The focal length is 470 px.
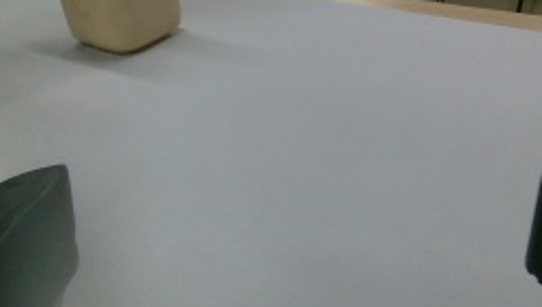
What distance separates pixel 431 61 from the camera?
350 mm

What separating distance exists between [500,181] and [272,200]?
4.46 inches

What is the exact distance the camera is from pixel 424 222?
21.4 centimetres

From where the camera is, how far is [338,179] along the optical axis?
242 mm

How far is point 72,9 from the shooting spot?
386 millimetres

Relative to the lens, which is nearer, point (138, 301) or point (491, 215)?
point (138, 301)

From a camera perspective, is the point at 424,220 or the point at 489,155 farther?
the point at 489,155

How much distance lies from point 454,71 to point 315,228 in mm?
185

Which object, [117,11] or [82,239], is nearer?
[82,239]

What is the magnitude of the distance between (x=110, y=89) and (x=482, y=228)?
26.2cm

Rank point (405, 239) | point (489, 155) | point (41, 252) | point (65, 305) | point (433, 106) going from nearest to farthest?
1. point (41, 252)
2. point (65, 305)
3. point (405, 239)
4. point (489, 155)
5. point (433, 106)

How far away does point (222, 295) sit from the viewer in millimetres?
187

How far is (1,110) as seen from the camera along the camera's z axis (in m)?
0.323

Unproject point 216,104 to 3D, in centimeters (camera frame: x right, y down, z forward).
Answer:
(-3.7, -3.3, 31.4)

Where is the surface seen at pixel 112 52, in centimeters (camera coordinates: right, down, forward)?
(-13.5, -8.6, 39.2)

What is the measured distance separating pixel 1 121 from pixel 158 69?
4.61 inches

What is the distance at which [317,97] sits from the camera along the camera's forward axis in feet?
1.029

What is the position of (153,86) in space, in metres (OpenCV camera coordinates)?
(-0.086, -0.049, 0.341)

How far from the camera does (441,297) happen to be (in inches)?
7.11

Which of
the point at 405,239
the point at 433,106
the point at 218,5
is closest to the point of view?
the point at 405,239

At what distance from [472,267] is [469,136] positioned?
0.322ft

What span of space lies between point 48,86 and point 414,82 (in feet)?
0.884

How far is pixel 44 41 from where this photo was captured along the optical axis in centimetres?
43.0
